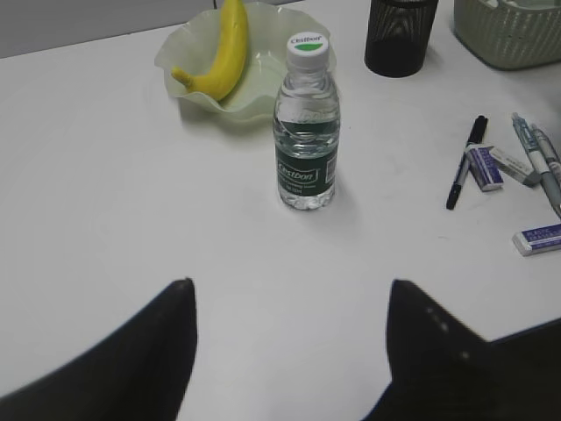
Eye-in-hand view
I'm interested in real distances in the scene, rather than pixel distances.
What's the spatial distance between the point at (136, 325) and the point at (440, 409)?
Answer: about 2.5 inches
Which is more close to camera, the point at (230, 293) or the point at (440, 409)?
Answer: the point at (440, 409)
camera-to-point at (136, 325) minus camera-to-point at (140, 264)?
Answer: about -12.2 inches
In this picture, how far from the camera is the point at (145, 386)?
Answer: about 3.3 inches
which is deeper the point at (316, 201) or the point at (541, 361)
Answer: the point at (316, 201)
